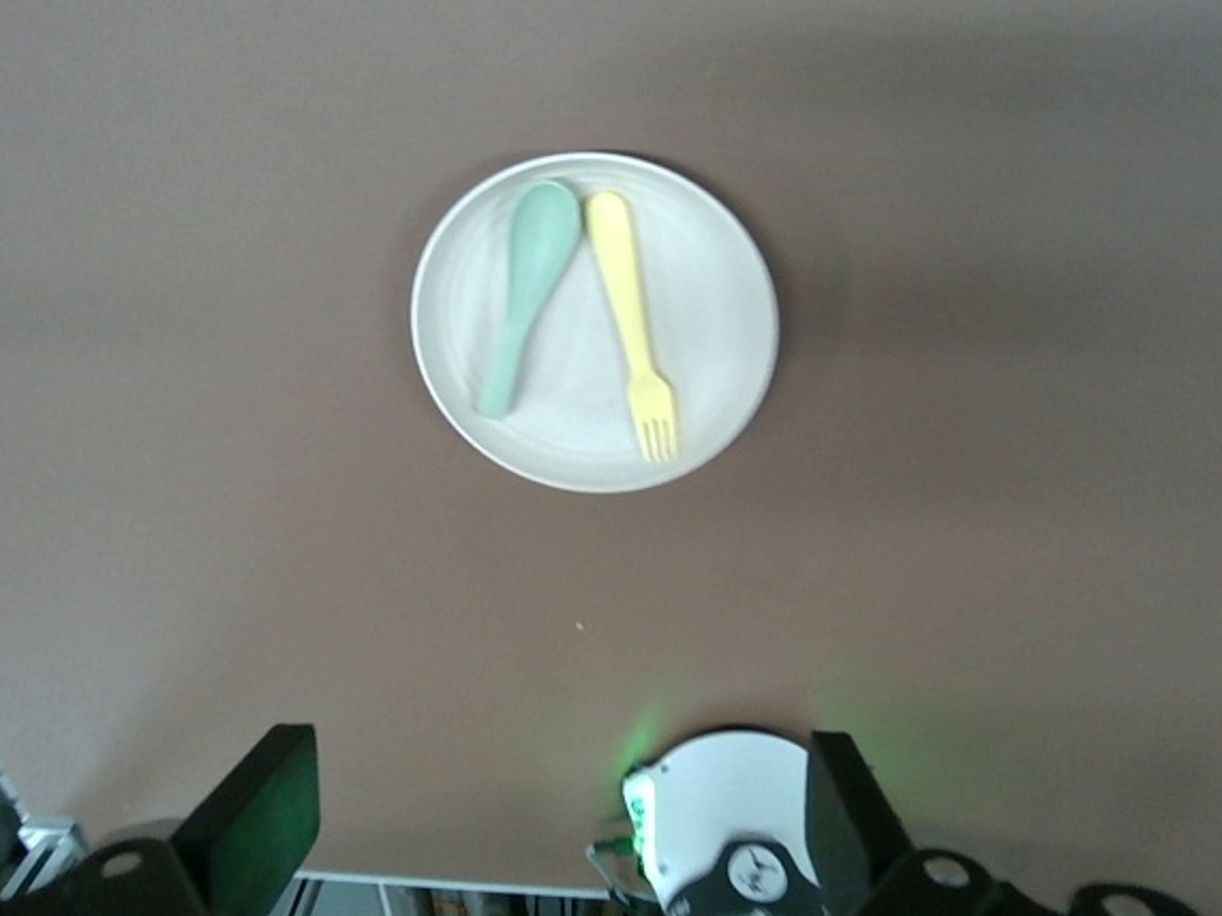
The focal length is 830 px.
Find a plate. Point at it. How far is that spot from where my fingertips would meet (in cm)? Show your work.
Where the fingertips would meet: at (564, 778), depth: about 16.4 cm
Plate: at (563, 435), depth: about 51.2 cm
Forward = object depth - fingertip depth = 51.2 - 16.4 = 34.8 cm
Right of the fingertips: about -2.2 cm
Down from the fingertips: about -8.0 cm
Straight-line distance = sqrt(forward^2 + right^2 + down^2) = sqrt(34.8^2 + (-2.2)^2 + (-8.0)^2) = 35.8 cm
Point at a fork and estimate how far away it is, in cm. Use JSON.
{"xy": [606, 210], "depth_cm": 43.1}
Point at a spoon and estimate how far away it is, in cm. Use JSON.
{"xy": [546, 225], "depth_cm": 42.8}
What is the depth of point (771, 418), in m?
0.501
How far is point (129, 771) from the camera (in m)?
0.717
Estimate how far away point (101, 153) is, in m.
0.435
